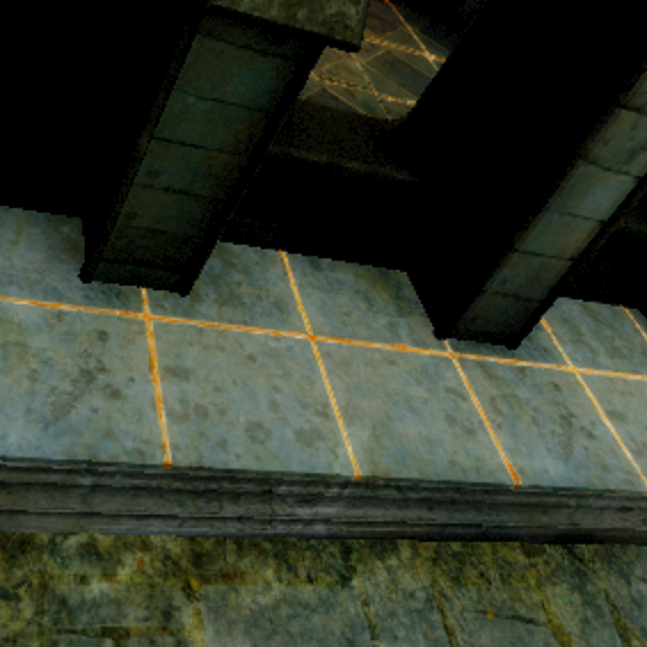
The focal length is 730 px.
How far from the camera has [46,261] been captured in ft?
13.6

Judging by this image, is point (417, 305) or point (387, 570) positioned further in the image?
point (417, 305)

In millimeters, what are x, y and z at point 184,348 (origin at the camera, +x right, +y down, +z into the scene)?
(-831, 135, 4290)

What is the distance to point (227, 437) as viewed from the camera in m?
4.07

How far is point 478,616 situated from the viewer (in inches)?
181

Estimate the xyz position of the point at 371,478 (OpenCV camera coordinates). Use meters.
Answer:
(0.21, 0.82, 4.45)

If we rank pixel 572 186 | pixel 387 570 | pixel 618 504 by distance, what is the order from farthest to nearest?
pixel 618 504
pixel 572 186
pixel 387 570

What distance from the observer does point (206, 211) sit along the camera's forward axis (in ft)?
13.3

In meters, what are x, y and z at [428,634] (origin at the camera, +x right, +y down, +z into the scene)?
(0.47, 1.55, 4.36)

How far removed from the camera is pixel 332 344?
4.96m

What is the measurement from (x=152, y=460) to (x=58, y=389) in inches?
23.3

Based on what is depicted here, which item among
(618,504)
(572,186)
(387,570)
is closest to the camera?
(387,570)

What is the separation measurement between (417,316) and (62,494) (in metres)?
2.91

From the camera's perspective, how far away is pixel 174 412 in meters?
3.99

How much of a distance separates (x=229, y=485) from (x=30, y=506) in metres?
1.04

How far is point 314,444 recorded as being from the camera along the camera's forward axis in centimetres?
435

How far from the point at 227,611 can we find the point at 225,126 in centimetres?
237

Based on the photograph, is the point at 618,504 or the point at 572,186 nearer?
the point at 572,186

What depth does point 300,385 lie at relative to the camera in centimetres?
458

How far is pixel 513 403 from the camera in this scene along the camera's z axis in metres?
5.47

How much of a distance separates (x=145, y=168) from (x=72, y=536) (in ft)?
6.07

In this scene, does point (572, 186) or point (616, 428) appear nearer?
point (572, 186)

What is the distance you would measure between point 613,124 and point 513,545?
258 centimetres
